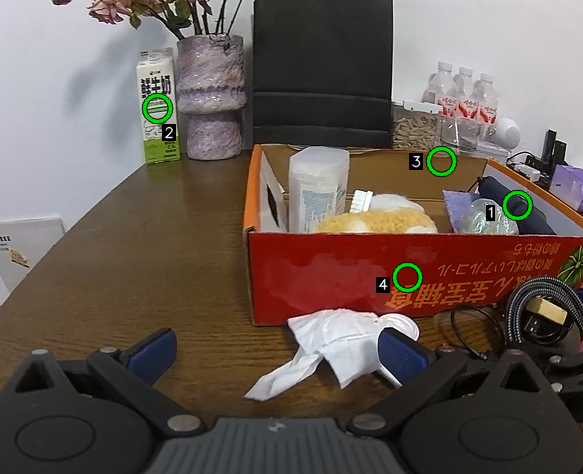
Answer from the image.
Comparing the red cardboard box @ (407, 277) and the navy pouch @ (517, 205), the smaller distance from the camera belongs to the red cardboard box.
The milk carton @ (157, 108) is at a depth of 21 inches.
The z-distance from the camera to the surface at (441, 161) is 15 inches.
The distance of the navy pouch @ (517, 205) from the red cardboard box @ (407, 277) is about 7 inches.
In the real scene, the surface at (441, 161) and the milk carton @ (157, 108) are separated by 20 inches, point to point.
